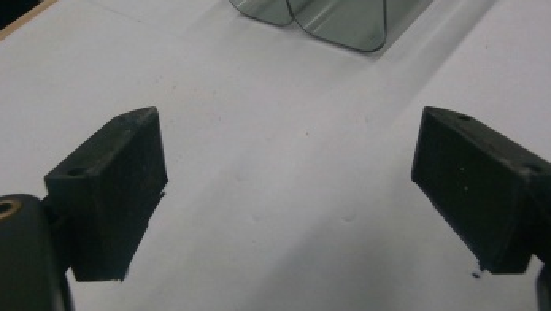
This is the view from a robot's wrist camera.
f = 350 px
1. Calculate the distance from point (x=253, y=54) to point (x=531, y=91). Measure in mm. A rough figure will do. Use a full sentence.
The straight-line distance between point (x=253, y=54) and point (x=531, y=91) is 137 mm.
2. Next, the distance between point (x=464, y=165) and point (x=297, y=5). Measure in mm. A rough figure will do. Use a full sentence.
A straight line from point (x=464, y=165) to point (x=297, y=5) would be 165 mm long.
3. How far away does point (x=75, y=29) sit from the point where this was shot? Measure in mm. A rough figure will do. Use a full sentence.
Seen from the camera, point (x=75, y=29) lies at a depth of 297 mm.
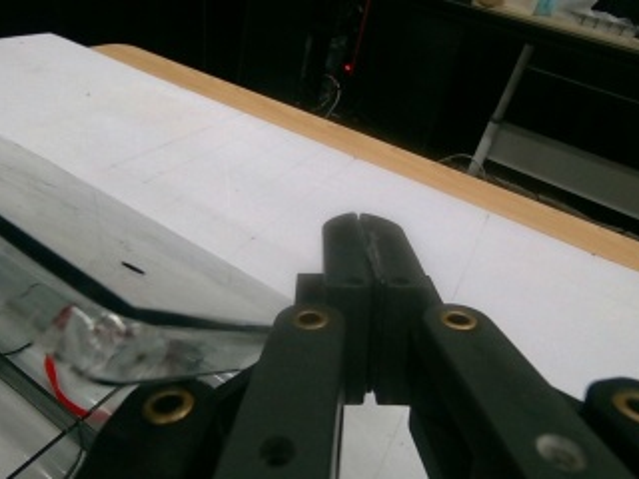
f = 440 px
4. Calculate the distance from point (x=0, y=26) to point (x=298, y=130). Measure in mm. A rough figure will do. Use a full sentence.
The straight-line distance between point (x=0, y=26) and point (x=298, y=130) is 800 mm.
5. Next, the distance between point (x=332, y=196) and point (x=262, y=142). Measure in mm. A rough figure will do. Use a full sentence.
A straight line from point (x=332, y=196) to point (x=262, y=142) would be 92 mm long.
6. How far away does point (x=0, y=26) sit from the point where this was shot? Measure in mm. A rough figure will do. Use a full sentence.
Seen from the camera, point (x=0, y=26) lies at a depth of 859 mm.
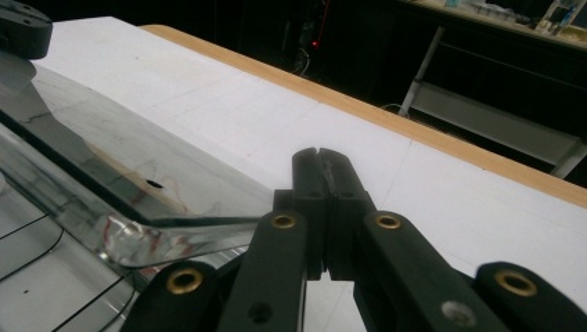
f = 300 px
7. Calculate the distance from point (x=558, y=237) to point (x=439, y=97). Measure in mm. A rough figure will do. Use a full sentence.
The straight-line distance between point (x=558, y=237) and point (x=439, y=97) is 1388 mm.
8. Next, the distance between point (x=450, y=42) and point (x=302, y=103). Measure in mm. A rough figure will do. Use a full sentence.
A straight line from point (x=450, y=42) to point (x=302, y=103) would be 1297 mm long.
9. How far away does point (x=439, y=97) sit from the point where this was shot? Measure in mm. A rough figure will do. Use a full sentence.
Seen from the camera, point (x=439, y=97) lies at a depth of 1486 mm.
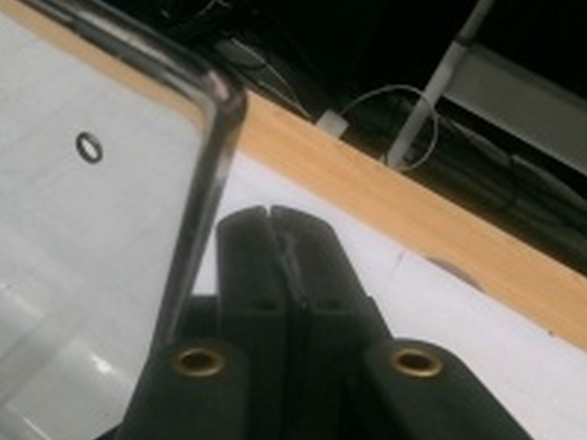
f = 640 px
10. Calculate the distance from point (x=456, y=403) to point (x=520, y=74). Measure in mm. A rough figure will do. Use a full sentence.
The straight-line distance between point (x=456, y=403) and point (x=520, y=74) is 1574 mm.
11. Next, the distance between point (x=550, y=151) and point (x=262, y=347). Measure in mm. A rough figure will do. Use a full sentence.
A straight line from point (x=550, y=151) to point (x=262, y=347) would be 1626 mm long.
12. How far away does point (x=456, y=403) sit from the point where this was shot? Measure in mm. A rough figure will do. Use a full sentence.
Seen from the camera, point (x=456, y=403) lies at a depth of 66 mm.
